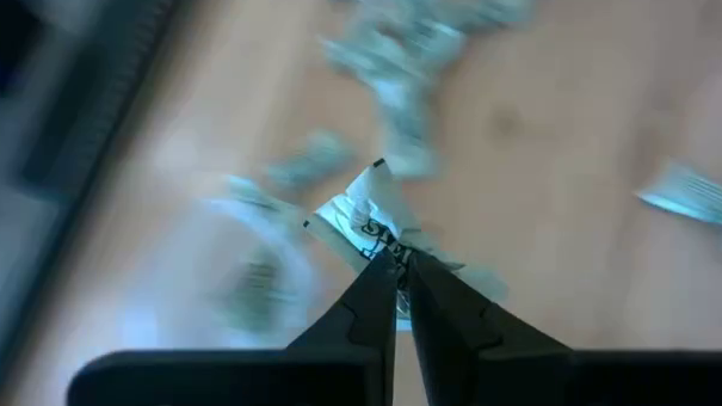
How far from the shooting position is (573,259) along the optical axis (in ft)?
0.589

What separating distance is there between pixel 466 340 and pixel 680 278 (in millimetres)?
160

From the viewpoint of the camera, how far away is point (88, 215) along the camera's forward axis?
30.4cm

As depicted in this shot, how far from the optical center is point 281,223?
23.1 cm

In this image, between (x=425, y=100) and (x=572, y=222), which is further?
(x=425, y=100)

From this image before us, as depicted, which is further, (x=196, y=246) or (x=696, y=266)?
(x=196, y=246)

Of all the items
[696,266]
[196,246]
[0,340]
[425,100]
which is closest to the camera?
[696,266]

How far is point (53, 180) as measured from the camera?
309 millimetres

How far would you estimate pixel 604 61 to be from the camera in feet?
0.649

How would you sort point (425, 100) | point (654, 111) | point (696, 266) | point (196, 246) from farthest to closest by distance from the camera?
point (196, 246)
point (425, 100)
point (654, 111)
point (696, 266)

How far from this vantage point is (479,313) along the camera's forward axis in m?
0.070

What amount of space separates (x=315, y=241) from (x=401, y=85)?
0.340 feet

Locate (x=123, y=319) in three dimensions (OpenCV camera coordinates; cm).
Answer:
(-16.2, 8.0, 26.5)

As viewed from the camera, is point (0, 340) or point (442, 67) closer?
point (442, 67)

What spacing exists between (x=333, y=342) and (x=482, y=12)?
22.4 centimetres

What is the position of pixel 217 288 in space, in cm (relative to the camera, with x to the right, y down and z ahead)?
(-9.0, 5.4, 24.4)

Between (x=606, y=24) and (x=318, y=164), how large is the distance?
176mm

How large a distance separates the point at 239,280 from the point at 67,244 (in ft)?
0.528

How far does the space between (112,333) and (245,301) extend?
0.108m

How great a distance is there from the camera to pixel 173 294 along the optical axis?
10.05 inches

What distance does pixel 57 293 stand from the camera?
0.964 feet

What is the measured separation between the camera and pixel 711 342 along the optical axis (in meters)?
0.155

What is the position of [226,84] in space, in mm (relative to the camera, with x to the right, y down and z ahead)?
(-101, -89, 289)
